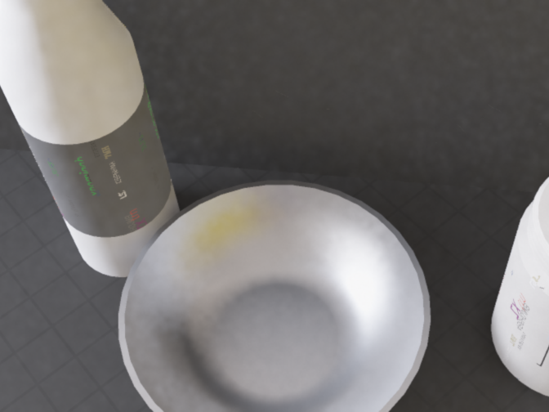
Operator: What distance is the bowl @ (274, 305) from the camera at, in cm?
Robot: ~45.0 cm.
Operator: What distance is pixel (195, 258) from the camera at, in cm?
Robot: ~45.3 cm.
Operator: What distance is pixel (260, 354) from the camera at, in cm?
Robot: ~43.5 cm.
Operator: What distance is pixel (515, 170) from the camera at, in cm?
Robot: ~47.1 cm.
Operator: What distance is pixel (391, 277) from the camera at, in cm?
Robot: ~43.3 cm.
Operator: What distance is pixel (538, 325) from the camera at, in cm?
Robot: ~37.1 cm.
